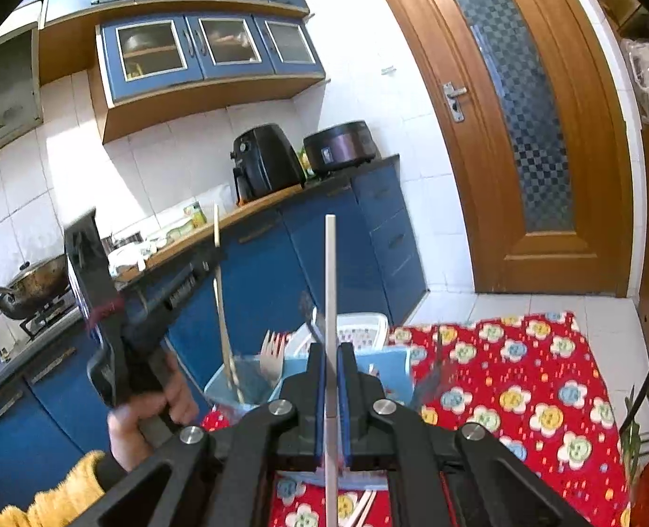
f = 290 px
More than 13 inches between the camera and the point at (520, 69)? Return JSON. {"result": true}
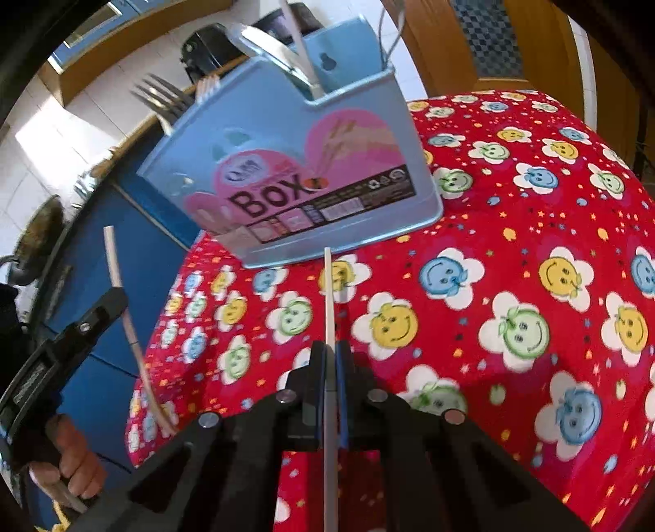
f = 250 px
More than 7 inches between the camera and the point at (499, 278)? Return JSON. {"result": false}
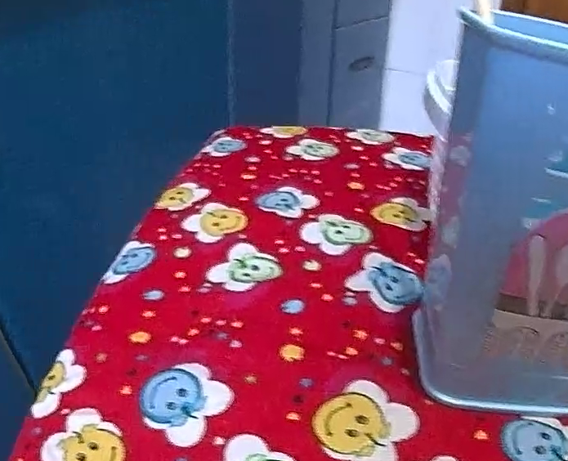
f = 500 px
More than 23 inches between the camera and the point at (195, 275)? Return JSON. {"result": false}
